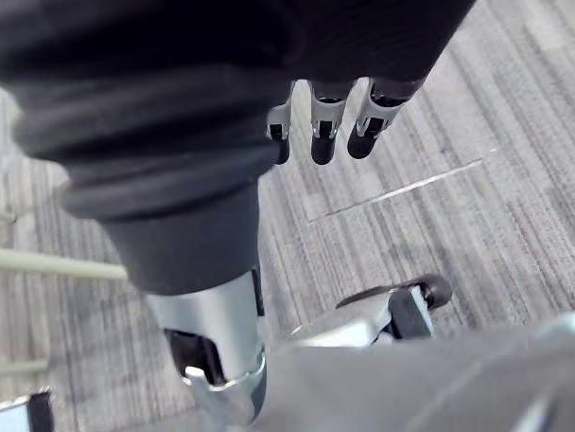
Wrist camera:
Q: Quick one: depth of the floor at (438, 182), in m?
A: 0.55
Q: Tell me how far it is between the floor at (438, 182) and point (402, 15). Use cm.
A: 55
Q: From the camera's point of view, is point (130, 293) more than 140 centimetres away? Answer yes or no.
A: no
